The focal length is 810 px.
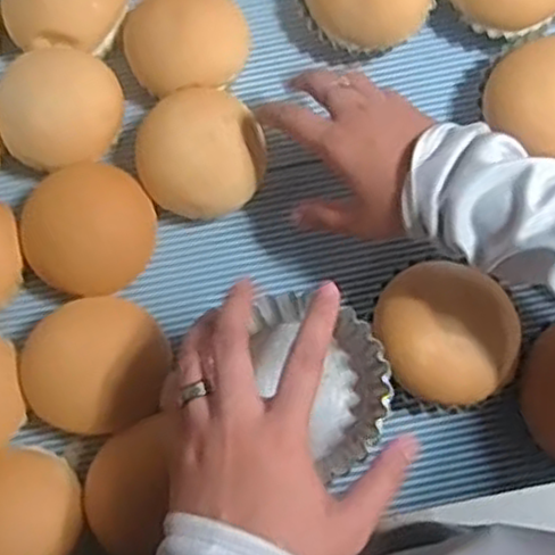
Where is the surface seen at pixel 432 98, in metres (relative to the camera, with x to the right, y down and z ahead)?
(0.114, -0.132, 0.582)

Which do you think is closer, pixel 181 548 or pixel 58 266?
pixel 181 548

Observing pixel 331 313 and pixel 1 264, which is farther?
pixel 1 264

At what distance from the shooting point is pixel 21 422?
1.773 feet

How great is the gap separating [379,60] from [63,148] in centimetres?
23.5

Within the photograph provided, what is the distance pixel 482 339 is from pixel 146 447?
220 millimetres

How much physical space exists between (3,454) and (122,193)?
18.3 cm

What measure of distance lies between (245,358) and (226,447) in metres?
0.04

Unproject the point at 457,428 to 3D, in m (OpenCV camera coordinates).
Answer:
(0.119, 0.098, 0.541)

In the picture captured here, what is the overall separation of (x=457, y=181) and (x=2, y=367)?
1.048 feet

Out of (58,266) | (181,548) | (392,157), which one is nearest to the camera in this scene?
(181,548)

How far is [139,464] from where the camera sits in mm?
516

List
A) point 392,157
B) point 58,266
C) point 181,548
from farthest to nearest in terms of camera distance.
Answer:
point 58,266
point 392,157
point 181,548

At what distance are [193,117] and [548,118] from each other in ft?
0.77

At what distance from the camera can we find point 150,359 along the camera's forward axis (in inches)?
20.80

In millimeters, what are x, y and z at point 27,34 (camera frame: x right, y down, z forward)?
(-176, -172, 561)

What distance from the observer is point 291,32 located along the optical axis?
0.59m

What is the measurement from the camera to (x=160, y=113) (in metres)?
0.54

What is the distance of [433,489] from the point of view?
539mm

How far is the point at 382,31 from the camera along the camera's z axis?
0.55 metres

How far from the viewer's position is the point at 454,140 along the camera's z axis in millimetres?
450

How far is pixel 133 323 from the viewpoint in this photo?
20.82 inches
